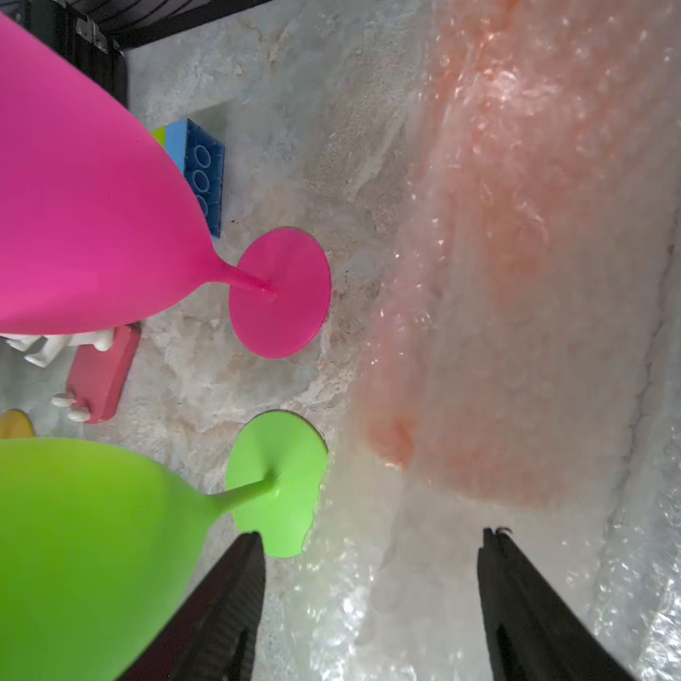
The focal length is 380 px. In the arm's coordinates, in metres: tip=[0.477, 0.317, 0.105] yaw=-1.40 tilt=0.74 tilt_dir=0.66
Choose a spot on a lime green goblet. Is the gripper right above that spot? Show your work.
Lime green goblet: at (3, 559)
Spot straight below the gripper: (436, 489)
Error right in the image: about -0.065 m
Error up in the image: about 0.003 m
Image right, in the arm's axes = (cos(yaw), sin(yaw)) = (cos(-1.40), sin(-1.40)) = (0.170, -0.985)
Image up, in the arm's axes = (-sin(yaw), cos(yaw)) = (0.985, 0.170)
Move = error right * image right + error up * image up = -0.065 * (0.170, -0.985) + 0.003 * (0.985, 0.170) = (-0.008, 0.065) m
Goal = tip + move = (0.477, 0.317) + (-0.008, 0.065) = (0.469, 0.382) m
Distance to move = sqrt((-0.008)^2 + 0.065^2) = 0.065 m
Lined up (within 0.02 m)? 0.065 >= 0.02, so no
